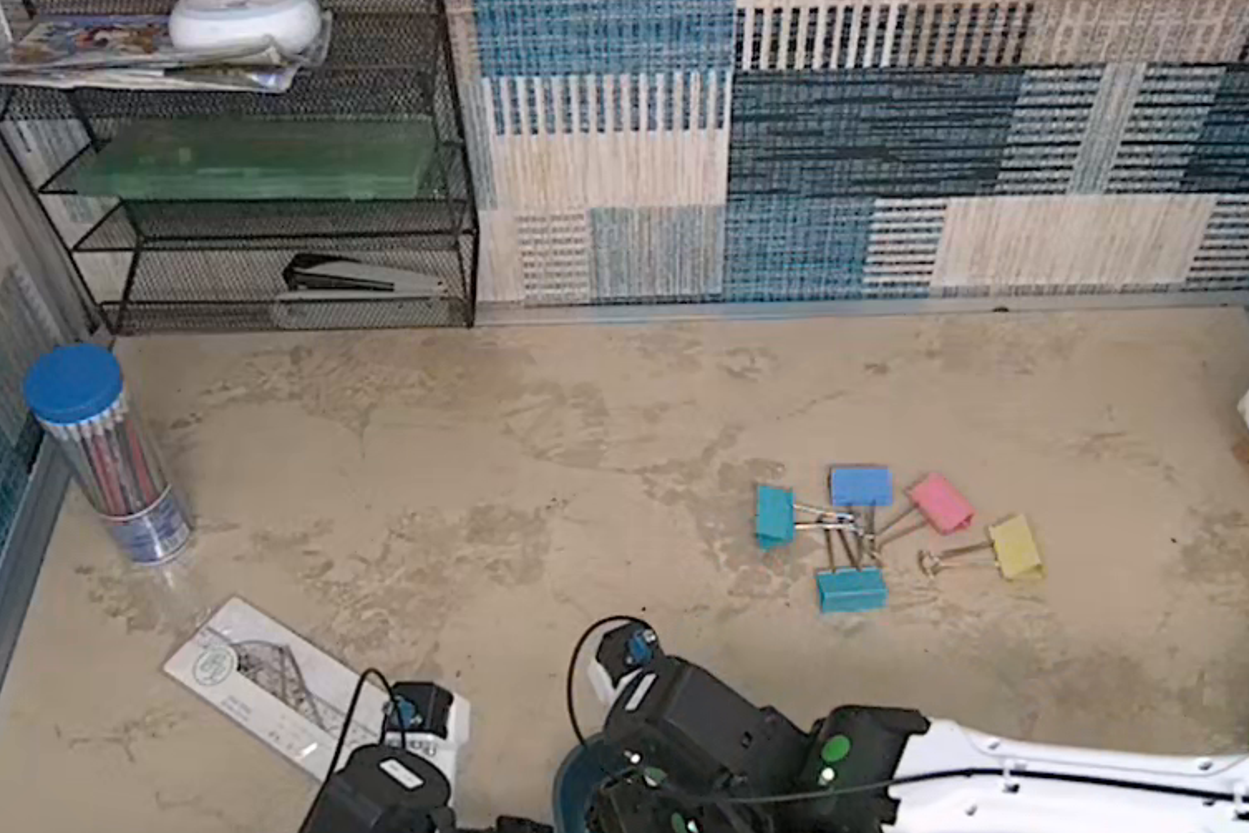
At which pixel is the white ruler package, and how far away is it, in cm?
(296, 691), 97.5 cm
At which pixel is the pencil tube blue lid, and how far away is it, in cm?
(75, 395), 90.8 cm
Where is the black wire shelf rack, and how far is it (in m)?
(241, 143), 1.086 m
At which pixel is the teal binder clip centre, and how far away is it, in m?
(835, 593), 1.019 m
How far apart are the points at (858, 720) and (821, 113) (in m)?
0.645
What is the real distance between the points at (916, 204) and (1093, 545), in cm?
35.8
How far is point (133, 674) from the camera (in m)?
0.990
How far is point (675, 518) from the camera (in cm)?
107.7
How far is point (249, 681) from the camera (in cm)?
97.4
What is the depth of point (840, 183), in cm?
116.3
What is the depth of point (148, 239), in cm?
118.4
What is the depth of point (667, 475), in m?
1.109
